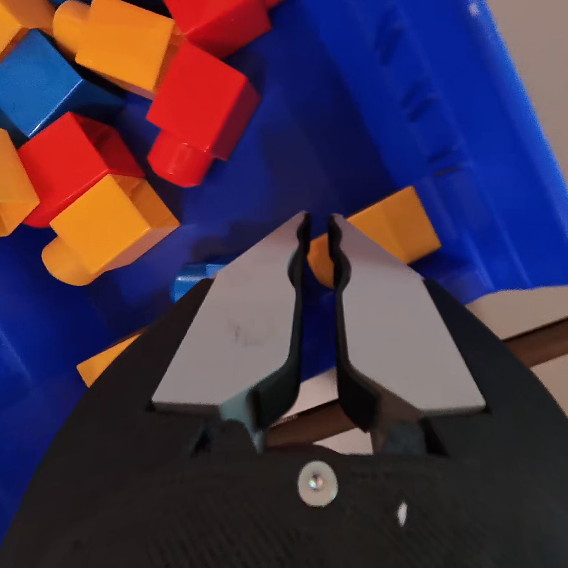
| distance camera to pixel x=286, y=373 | 3 inches |
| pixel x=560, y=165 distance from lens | 6 inches |
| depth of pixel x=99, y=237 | 7 inches |
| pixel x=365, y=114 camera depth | 6 inches |
